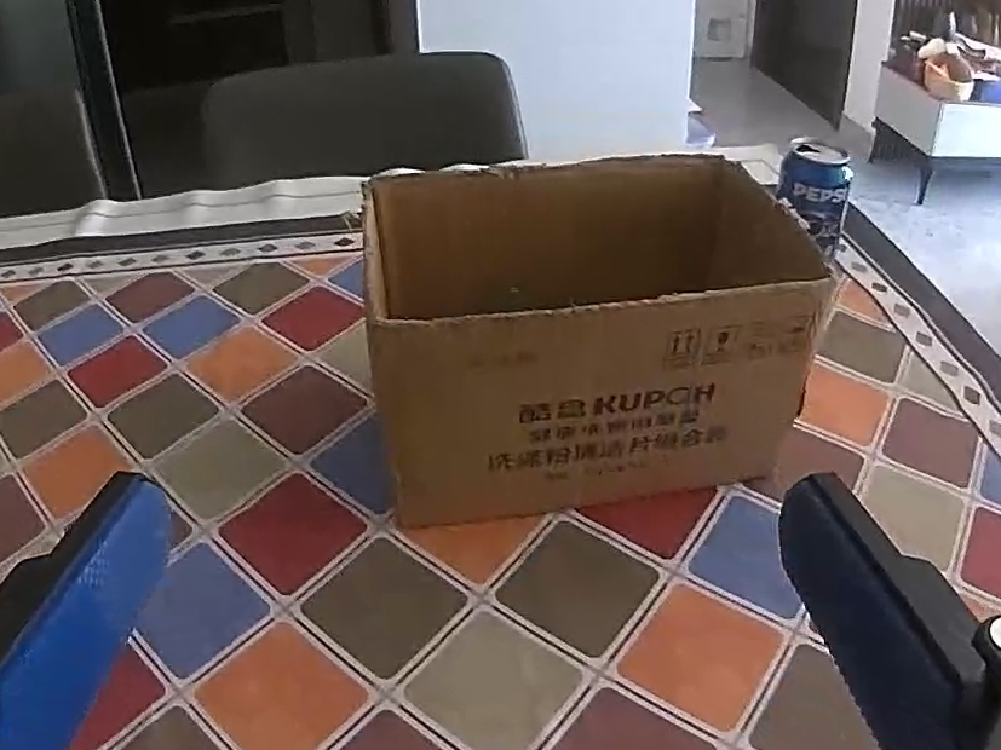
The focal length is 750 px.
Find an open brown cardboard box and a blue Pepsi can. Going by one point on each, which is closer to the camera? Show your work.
Open brown cardboard box: pixel (581, 340), depth ≈ 33.4 cm
Blue Pepsi can: pixel (816, 192), depth ≈ 55.1 cm
Comparison: 33.4 < 55.1
Closer: open brown cardboard box
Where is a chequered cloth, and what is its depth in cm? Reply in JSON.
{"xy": [361, 715], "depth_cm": 30.2}
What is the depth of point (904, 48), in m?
2.20
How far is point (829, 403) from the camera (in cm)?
46.7
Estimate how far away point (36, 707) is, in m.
0.07
